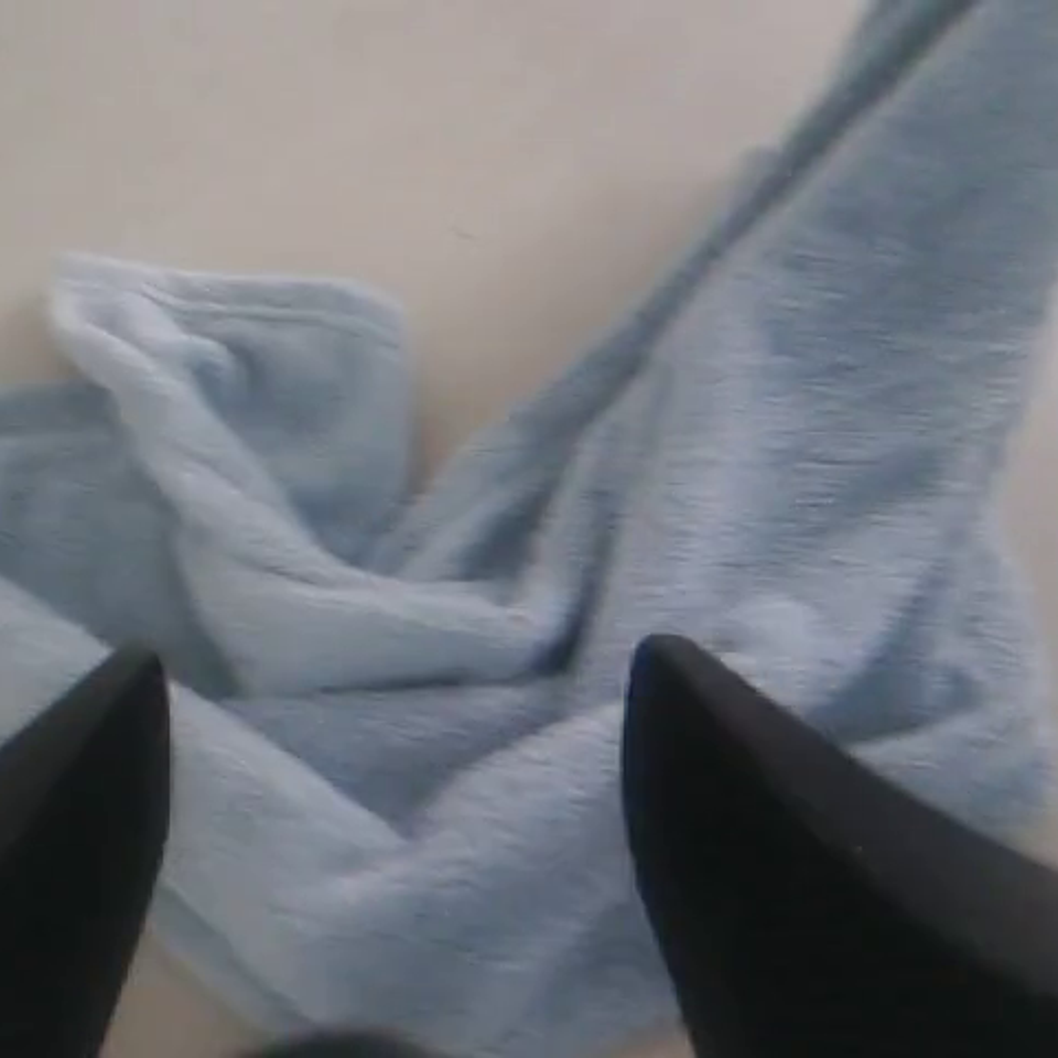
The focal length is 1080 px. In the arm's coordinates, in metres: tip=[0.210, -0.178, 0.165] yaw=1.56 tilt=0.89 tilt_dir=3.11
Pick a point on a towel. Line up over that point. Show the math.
Towel: pixel (759, 474)
Going straight down, the gripper lands at: (386, 958)
Gap right in the picture ≈ 0.107 m
Gap up in the picture ≈ 0.128 m
Picture right, in the arm's axes = (cos(yaw), sin(yaw)) = (cos(1.56), sin(1.56)) = (0.011, 1.000)
Picture up, in the arm's axes = (-sin(yaw), cos(yaw)) = (-1.000, 0.011)
Move = gap right · picture right + gap up · picture up = 0.107 · (0.011, 1.000) + 0.128 · (-1.000, 0.011) = (-0.127, 0.108) m
Goal = tip + move = (0.210, -0.178) + (-0.127, 0.108) = (0.083, -0.070) m
Distance to move = √((-0.127)² + 0.108²) = 0.167 m
Lined up before moving (within 0.02 m)? 0.167 ≥ 0.02, so no
